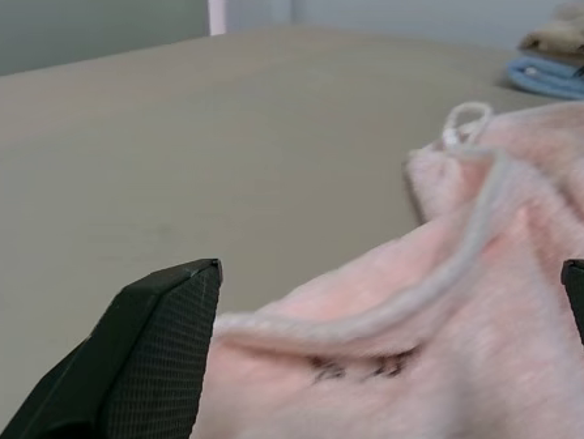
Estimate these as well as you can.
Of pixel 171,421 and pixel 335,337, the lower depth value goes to pixel 171,421.
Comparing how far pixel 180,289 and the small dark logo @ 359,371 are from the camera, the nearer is pixel 180,289.
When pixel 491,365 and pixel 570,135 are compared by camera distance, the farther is pixel 570,135.
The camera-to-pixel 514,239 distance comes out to 20.9 centimeters.
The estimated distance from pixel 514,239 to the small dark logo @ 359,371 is 9.7 centimeters.
